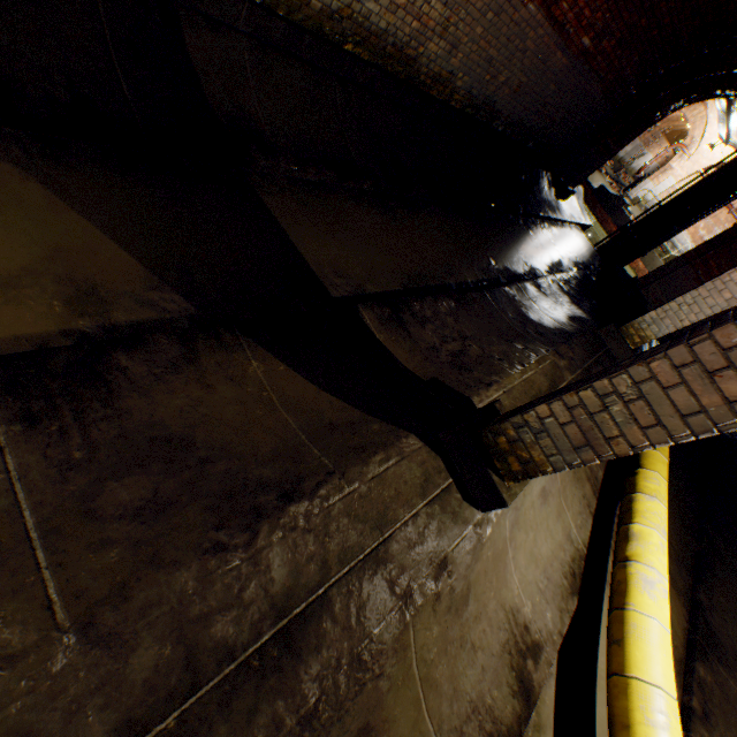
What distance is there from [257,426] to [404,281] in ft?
8.97

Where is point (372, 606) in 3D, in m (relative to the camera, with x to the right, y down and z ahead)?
(0.02, 1.21, 1.88)

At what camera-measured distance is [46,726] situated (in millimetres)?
1122

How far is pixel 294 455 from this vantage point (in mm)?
2143

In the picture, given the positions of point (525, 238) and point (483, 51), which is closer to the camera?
point (483, 51)

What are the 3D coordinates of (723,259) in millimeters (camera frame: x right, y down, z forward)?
(8142, -2494, 8445)

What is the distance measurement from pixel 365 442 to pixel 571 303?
630cm

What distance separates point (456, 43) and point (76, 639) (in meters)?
7.11

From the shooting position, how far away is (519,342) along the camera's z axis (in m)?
4.66

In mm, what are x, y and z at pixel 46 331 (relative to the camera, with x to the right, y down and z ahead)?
(-1744, -203, 1997)

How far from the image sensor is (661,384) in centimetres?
184

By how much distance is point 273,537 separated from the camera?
1745 mm

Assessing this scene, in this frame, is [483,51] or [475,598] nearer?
[475,598]

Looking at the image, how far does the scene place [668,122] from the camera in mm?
23953

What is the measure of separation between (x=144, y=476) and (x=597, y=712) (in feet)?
13.2

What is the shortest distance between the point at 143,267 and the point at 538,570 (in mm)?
3911

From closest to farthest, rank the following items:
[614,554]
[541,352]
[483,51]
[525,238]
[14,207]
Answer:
[14,207]
[614,554]
[541,352]
[483,51]
[525,238]

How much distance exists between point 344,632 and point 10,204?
302cm

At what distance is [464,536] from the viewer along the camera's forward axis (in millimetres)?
2451

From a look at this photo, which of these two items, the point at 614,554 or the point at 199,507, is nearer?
the point at 199,507

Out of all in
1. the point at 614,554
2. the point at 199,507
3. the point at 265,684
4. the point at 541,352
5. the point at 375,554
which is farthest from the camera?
the point at 541,352

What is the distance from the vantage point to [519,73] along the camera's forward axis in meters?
6.34

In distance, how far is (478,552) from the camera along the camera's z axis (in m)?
2.54
